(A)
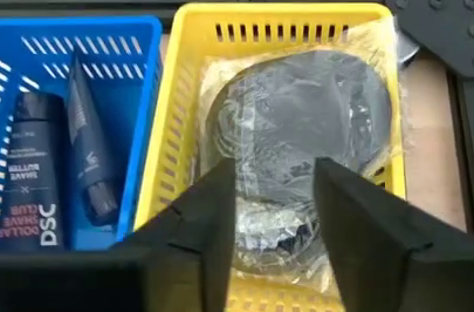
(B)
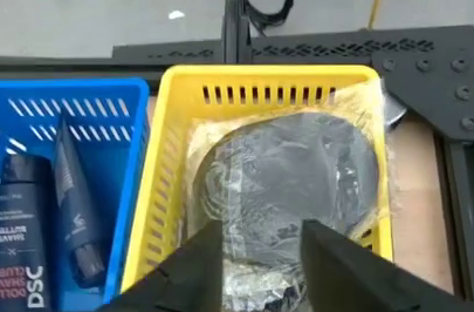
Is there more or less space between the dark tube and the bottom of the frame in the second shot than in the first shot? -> less
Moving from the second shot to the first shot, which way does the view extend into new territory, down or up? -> down
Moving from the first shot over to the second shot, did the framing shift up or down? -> up
